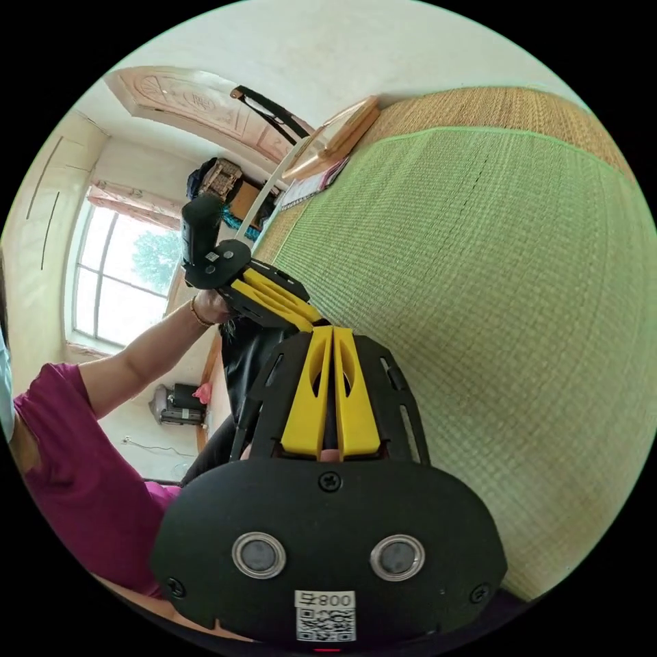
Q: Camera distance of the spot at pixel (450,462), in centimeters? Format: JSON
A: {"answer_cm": 14.5}
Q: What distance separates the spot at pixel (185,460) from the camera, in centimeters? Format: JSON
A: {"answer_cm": 255.6}
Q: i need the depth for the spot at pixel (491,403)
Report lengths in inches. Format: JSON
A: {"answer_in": 5.4}
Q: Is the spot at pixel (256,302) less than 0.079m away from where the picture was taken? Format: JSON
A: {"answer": false}
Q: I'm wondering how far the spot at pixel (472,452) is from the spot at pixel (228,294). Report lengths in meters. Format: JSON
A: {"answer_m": 0.282}
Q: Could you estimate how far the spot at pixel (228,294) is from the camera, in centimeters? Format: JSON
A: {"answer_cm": 17.1}
